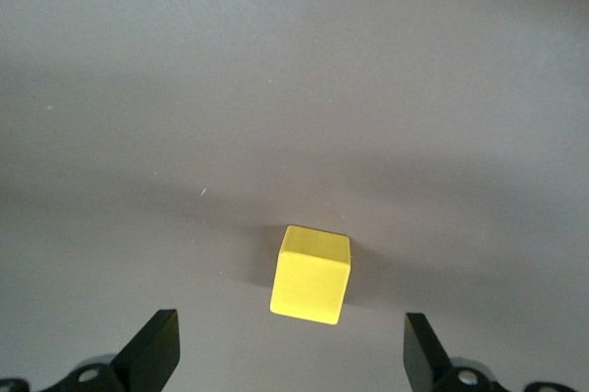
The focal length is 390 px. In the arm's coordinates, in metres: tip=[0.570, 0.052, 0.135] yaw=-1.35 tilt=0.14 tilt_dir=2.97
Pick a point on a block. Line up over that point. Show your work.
Block: at (310, 275)
Spot straight below the gripper: (314, 213)
Error right in the picture ≈ 0.000 m
Error up in the picture ≈ -0.029 m
Picture right, in the arm's axes = (cos(yaw), sin(yaw)) = (cos(-1.35), sin(-1.35)) = (0.219, -0.976)
Picture up, in the arm's axes = (-sin(yaw), cos(yaw)) = (0.976, 0.219)
Move = error right · picture right + error up · picture up = 0.000 · (0.219, -0.976) + (-0.029) · (0.976, 0.219) = (-0.028, -0.006) m
New position = tip + move = (0.570, 0.052) + (-0.028, -0.006) = (0.542, 0.046) m
Distance to move = √((-0.028)² + (-0.006)²) = 0.029 m
Lined up to begin with (within 0.02 m)? 0.029 ≥ 0.02, so no
